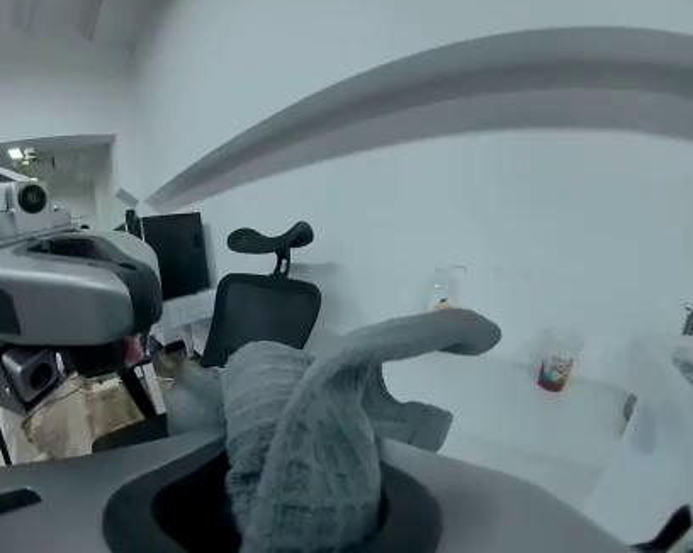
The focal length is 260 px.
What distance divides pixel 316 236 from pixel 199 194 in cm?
102.5

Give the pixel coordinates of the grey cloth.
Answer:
(313, 418)

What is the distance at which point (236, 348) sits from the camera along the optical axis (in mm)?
834

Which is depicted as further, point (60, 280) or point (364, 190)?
point (364, 190)

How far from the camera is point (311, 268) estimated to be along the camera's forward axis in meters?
1.022

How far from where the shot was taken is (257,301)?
87.1 centimetres

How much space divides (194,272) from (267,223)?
63.9cm

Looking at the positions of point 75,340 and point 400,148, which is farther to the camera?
point 400,148

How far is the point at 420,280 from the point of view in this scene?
782 mm

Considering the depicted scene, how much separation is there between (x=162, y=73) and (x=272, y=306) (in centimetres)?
178.0

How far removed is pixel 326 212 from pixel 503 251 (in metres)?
0.575

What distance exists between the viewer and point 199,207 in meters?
1.482

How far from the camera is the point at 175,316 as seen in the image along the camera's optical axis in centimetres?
123.4

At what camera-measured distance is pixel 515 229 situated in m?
0.615

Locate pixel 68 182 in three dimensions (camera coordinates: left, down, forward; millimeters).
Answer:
(5683, -2266, 3342)

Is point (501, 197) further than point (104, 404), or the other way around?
point (104, 404)

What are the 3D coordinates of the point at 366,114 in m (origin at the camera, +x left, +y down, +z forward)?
(-0.080, -0.511, 0.768)

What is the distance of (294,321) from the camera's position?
749mm
